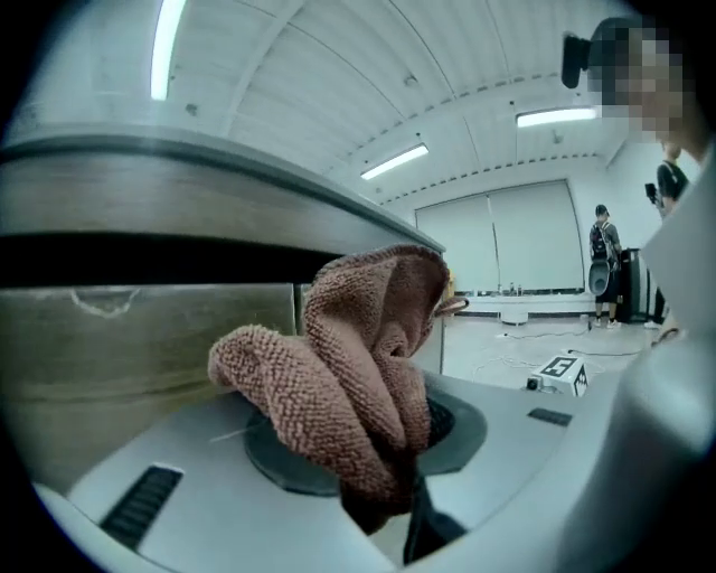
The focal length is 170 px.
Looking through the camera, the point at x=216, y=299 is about 98 millimeters away.
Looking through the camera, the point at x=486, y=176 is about 2483 millimeters away.
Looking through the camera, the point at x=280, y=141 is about 1955 millimeters away.
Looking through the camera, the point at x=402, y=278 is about 75 millimeters away.
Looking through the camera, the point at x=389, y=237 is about 217 millimeters away.
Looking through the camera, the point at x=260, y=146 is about 1939 millimeters away.
